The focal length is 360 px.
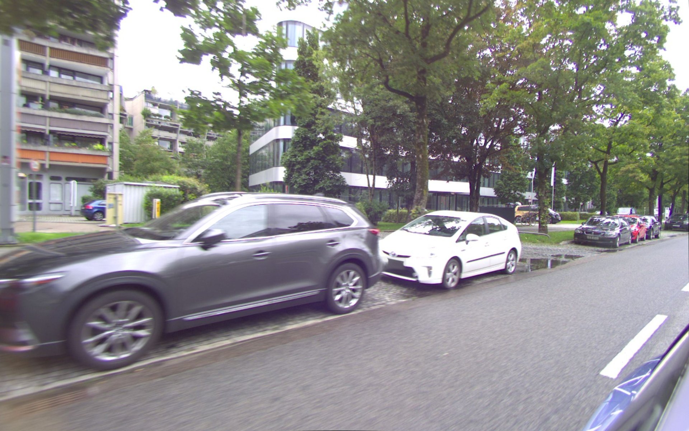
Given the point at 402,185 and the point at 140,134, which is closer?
the point at 402,185

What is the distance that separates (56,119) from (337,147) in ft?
77.4

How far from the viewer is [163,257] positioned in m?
3.67

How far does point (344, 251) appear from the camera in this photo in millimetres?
5215

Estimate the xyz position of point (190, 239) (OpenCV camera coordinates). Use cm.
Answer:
(-163, 29, 390)

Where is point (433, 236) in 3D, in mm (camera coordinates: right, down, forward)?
(1932, 490, 7358)

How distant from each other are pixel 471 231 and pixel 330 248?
13.5ft

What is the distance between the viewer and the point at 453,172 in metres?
28.0

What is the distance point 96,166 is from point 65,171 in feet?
8.19

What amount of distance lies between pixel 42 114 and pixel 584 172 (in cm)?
7304

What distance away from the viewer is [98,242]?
3.59 metres

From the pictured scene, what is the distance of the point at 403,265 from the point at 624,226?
15.8 meters

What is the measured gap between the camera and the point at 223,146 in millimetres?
44537

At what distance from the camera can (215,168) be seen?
142 ft

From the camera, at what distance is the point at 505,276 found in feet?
27.8

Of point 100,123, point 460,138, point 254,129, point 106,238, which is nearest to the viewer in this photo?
point 106,238

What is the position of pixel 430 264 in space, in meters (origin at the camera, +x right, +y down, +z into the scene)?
(1.72, 0.98, 6.78)

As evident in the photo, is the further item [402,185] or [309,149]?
[309,149]

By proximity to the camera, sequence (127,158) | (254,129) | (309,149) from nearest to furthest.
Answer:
1. (254,129)
2. (309,149)
3. (127,158)

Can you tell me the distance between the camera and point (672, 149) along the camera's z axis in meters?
33.1

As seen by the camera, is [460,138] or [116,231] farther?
[460,138]

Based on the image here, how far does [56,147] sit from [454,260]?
34337mm

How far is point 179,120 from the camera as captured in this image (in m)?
7.51
